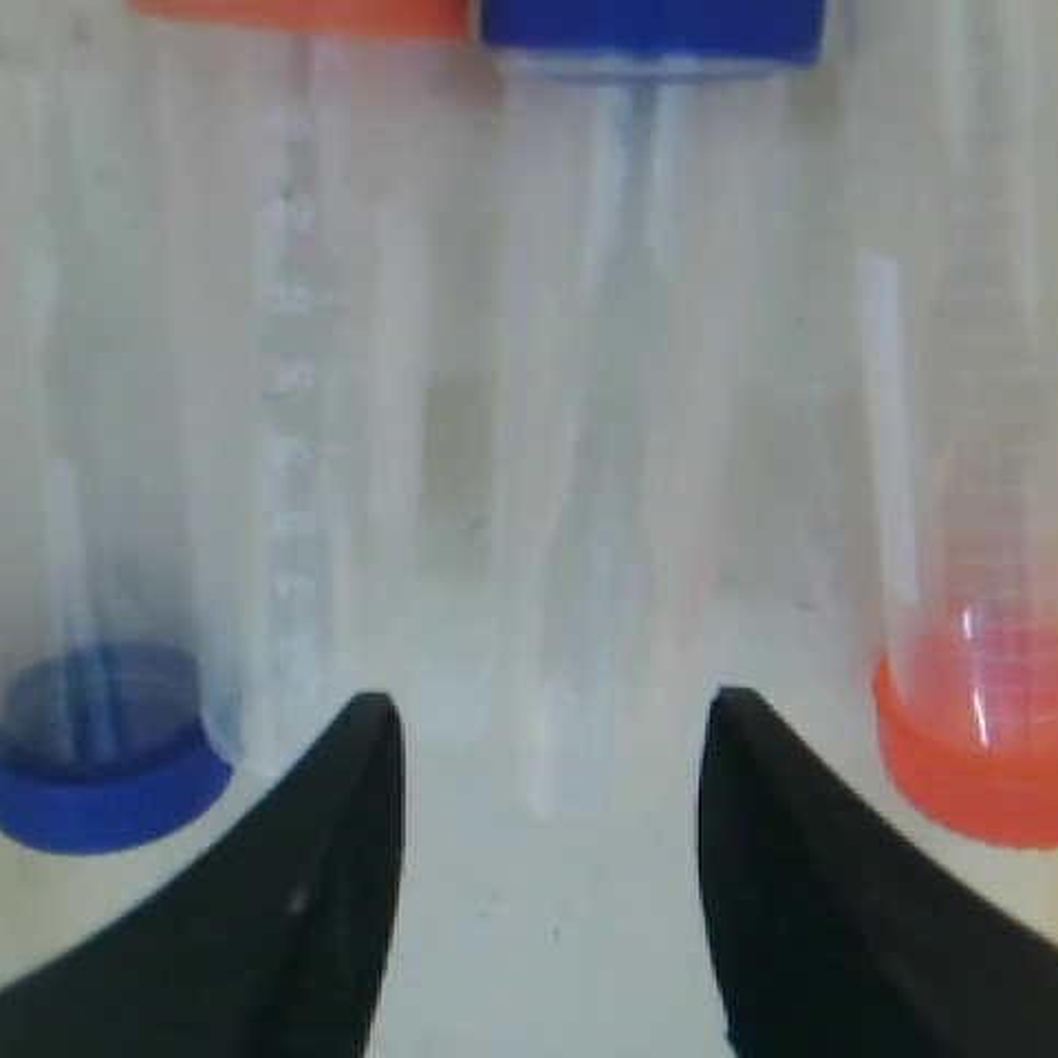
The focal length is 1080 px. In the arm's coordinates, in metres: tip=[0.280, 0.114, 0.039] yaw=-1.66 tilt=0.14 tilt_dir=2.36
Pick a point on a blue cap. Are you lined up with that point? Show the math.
Blue cap: pixel (109, 803)
Where the gripper would land: (579, 564)
Gap right in the picture ≈ -0.063 m
Gap up in the picture ≈ -0.028 m
Picture right, in the arm's axes = (cos(yaw), sin(yaw)) = (cos(-1.66), sin(-1.66)) = (-0.089, -0.996)
Picture up, in the arm's axes = (-sin(yaw), cos(yaw)) = (0.996, -0.089)
Move = gap right · picture right + gap up · picture up = -0.063 · (-0.089, -0.996) + (-0.028) · (0.996, -0.089) = (-0.022, 0.065) m
Target = tip + move = (0.280, 0.114) + (-0.022, 0.065) = (0.258, 0.179) m
Length of the move = √((-0.022)² + 0.065²) = 0.069 m
Lined up (within 0.02 m)? 0.069 ≥ 0.02, so no
